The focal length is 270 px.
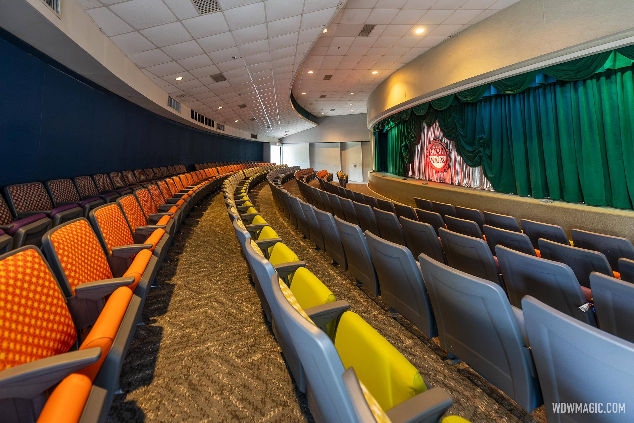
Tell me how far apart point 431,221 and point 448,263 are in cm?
96

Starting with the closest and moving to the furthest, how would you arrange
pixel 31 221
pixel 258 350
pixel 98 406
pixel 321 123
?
pixel 98 406 < pixel 258 350 < pixel 31 221 < pixel 321 123

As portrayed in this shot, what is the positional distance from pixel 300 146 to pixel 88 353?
19.9m

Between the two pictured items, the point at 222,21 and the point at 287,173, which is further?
the point at 287,173

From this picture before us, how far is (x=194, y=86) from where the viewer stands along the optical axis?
6.89 meters

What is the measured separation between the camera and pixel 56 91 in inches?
172

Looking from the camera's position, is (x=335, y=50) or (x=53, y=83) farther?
(x=335, y=50)

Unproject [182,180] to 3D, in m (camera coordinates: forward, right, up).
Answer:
(6.50, -3.20, 0.74)

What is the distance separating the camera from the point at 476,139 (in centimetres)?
609

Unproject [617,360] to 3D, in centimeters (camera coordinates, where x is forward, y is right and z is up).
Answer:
(73, 80, -40)

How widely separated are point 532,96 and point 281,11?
4512mm

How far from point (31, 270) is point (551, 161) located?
6.22m

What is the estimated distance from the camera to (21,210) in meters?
3.20

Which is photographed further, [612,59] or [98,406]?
[612,59]

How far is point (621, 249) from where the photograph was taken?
2.19m

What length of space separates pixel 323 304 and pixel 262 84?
7.67 metres

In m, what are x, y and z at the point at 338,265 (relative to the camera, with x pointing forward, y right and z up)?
(3.00, 0.24, -0.60)

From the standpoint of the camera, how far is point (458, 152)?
687cm

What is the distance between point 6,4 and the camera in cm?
270

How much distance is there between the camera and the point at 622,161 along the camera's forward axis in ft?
12.4

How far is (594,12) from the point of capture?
3.27 metres

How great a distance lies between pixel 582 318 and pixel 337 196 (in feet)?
9.55

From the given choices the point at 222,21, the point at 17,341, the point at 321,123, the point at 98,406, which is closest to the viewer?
the point at 98,406
